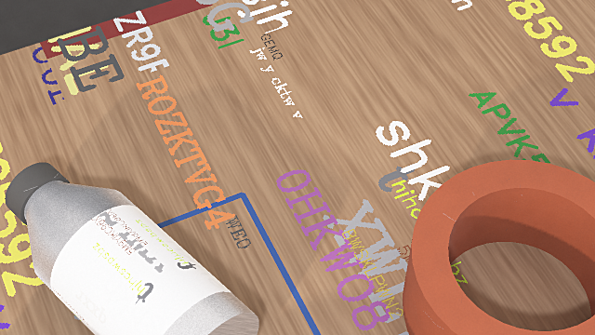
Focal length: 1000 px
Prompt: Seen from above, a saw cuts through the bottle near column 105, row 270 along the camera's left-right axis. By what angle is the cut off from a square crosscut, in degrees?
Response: 45

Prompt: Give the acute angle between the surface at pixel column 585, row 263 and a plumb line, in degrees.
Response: 0

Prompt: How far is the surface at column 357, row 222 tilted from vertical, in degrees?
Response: 90

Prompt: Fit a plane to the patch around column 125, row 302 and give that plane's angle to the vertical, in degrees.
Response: 58

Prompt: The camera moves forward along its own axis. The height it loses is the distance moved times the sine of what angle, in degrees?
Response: 54

